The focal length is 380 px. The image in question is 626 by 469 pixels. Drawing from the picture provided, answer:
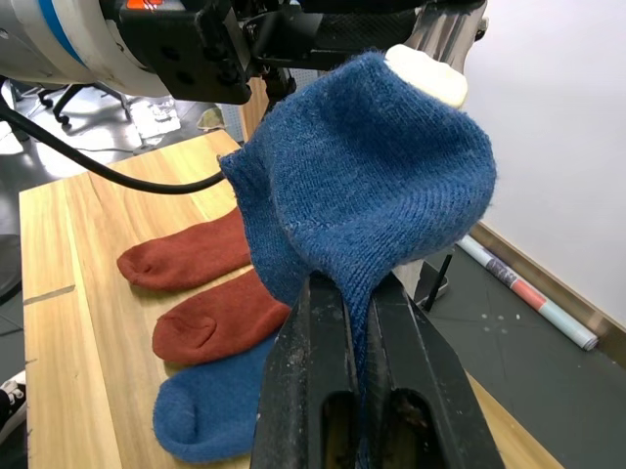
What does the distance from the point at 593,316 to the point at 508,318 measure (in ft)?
0.689

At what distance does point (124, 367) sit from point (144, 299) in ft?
0.234

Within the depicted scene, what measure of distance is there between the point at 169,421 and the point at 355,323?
0.233 meters

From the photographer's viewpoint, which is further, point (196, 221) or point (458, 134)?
point (196, 221)

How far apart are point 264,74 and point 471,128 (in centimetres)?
10.9

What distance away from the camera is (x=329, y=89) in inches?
3.69

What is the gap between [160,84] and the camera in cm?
15.8

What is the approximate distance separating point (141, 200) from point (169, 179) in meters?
0.056

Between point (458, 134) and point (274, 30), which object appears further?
point (274, 30)

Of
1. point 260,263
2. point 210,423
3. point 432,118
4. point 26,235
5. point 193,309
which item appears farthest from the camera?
point 26,235

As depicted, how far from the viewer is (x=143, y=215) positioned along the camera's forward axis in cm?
45.6

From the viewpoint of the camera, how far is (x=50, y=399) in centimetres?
28.7

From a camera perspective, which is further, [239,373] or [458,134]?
[239,373]

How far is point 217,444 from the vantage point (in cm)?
24.8

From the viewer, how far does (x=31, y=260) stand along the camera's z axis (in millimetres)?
399

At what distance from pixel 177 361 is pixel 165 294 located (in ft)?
0.304

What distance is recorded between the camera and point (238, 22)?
129mm

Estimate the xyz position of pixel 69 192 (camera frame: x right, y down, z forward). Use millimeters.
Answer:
(-319, -48, 494)

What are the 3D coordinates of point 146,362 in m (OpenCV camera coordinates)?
(-0.137, 0.108, 0.309)

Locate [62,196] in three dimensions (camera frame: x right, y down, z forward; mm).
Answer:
(-326, -42, 488)

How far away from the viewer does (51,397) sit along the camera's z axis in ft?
0.946

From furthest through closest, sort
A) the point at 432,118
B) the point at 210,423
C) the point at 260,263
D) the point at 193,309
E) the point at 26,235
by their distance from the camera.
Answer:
the point at 26,235
the point at 193,309
the point at 210,423
the point at 260,263
the point at 432,118

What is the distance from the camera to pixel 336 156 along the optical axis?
96 mm
